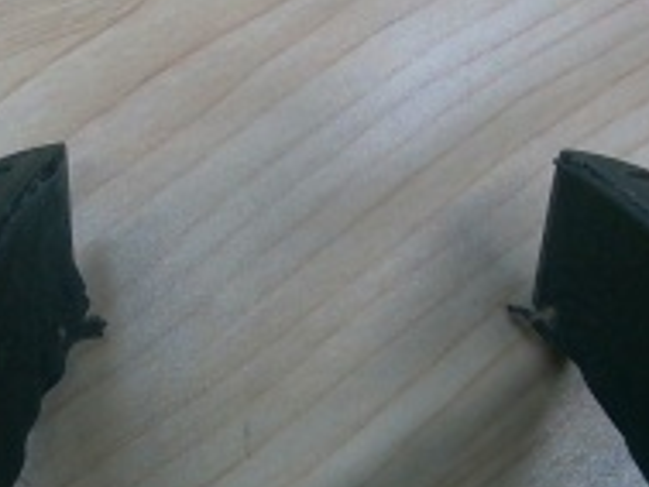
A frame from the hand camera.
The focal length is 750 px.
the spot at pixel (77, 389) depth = 10 centimeters
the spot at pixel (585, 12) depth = 13 centimeters
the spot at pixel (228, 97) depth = 12 centimeters
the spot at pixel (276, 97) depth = 12 centimeters
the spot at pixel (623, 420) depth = 8 centimeters
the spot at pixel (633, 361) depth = 8 centimeters
